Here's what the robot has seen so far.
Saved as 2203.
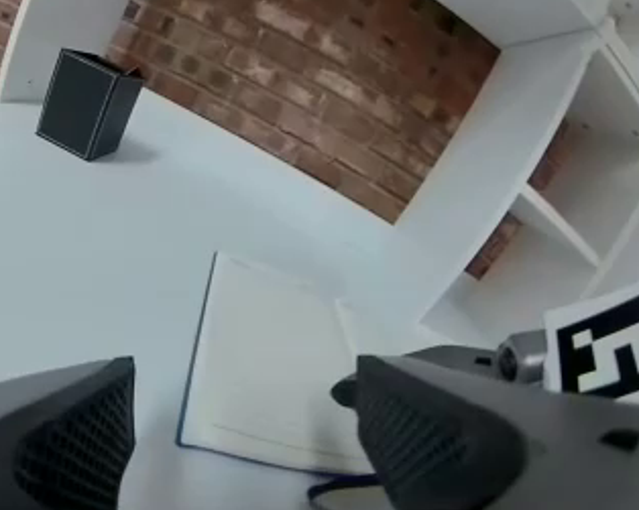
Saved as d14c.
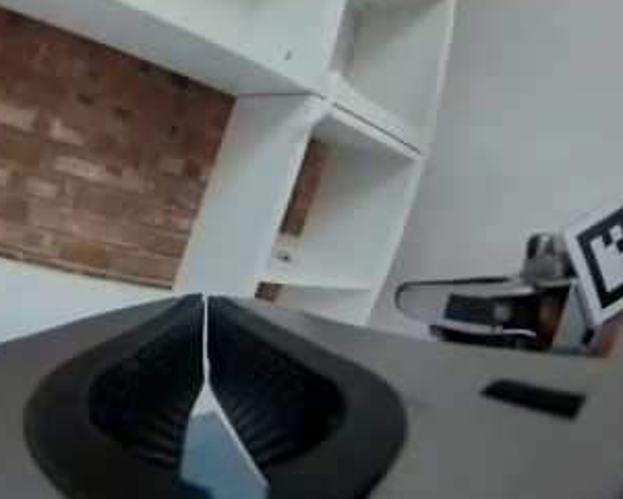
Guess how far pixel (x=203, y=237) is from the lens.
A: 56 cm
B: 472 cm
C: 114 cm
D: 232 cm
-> A
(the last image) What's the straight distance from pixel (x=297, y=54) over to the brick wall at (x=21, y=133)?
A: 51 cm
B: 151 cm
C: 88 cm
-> A
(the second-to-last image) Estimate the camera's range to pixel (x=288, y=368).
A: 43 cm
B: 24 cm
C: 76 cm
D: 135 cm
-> B
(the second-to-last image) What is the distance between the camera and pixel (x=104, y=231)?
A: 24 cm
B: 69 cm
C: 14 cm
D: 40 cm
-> A
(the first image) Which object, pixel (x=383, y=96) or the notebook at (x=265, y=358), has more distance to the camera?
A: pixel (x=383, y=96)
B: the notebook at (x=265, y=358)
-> A
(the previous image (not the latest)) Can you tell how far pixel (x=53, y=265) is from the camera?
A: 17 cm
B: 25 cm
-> A
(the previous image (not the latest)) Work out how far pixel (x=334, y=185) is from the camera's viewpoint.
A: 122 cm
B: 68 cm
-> B
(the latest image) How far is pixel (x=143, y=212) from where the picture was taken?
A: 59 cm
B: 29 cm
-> A
